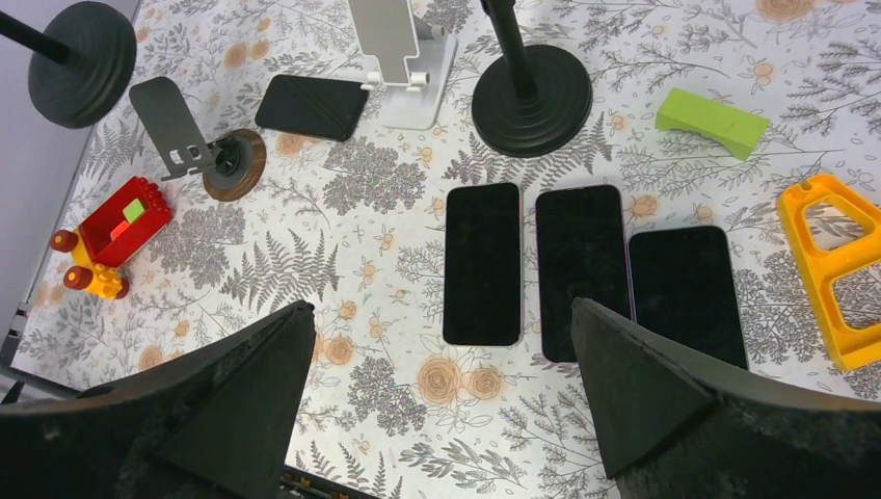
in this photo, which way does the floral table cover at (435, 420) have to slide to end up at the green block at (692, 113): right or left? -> Right.
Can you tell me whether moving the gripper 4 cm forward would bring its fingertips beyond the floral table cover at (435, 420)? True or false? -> False.
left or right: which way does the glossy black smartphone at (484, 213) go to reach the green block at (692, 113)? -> Right.
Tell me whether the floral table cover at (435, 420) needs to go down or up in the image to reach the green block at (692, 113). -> Up.
